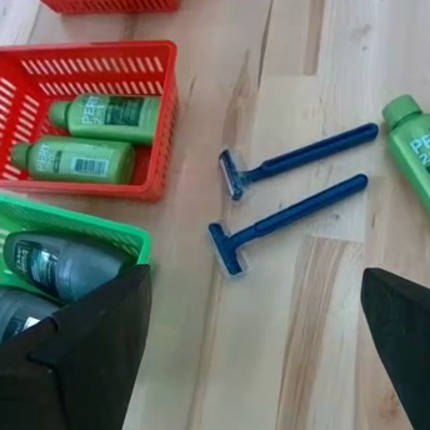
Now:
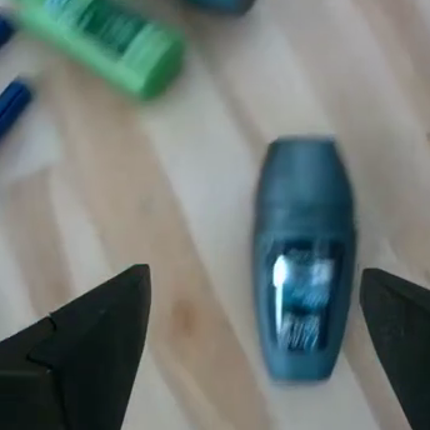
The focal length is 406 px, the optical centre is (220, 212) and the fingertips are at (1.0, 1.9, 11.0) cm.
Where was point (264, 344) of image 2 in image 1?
out of view
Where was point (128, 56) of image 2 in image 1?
out of view
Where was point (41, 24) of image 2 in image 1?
[402, 151]
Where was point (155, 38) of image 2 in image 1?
out of view
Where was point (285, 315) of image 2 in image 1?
out of view
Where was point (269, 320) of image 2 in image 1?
out of view
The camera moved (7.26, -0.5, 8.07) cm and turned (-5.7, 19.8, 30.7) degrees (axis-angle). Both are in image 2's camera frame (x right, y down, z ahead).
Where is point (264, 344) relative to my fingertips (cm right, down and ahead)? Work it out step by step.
Same point in image 1: out of view, so can't triangulate
Estimated depth ≈ 17.8 cm
Right of the camera = (x − centre x) × depth / focal length = (264 − 220) × 17.8 / 406 = 1.9 cm
Down from the camera = (y − centre y) × depth / focal length = (344 − 212) × 17.8 / 406 = 5.8 cm
From the fingertips = (right, down, depth) − fingertips = (1.9, 5.8, 17.8) − (1.0, 1.9, 11.0) = (0.9, 3.9, 6.8) cm
Between the fingers? no
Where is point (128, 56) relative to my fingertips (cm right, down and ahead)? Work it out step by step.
Same point in image 1: out of view, so can't triangulate
Estimated depth ≈ 19.0 cm
Right of the camera = (x − centre x) × depth / focal length = (128 − 220) × 19.0 / 406 = -4.3 cm
Down from the camera = (y − centre y) × depth / focal length = (56 − 212) × 19.0 / 406 = -7.3 cm
From the fingertips = (right, down, depth) − fingertips = (-4.3, -7.3, 19.0) − (1.0, 1.9, 11.0) = (-5.3, -9.2, 8.0) cm
Between the fingers? no
